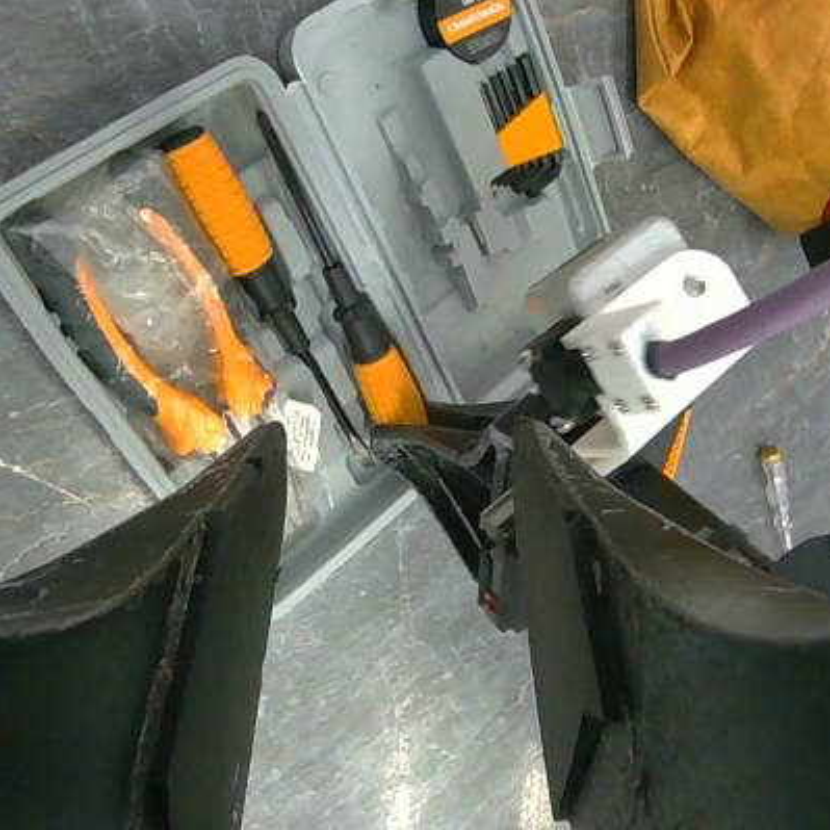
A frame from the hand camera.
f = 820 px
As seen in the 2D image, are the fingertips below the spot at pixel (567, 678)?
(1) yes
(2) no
(2)

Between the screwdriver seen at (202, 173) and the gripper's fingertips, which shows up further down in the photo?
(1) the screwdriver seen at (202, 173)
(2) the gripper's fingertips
(2)

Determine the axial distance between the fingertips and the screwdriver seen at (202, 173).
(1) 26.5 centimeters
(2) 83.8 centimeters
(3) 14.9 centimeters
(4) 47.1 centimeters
(3)

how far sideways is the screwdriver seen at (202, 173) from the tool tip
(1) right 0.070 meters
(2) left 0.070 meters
(2)

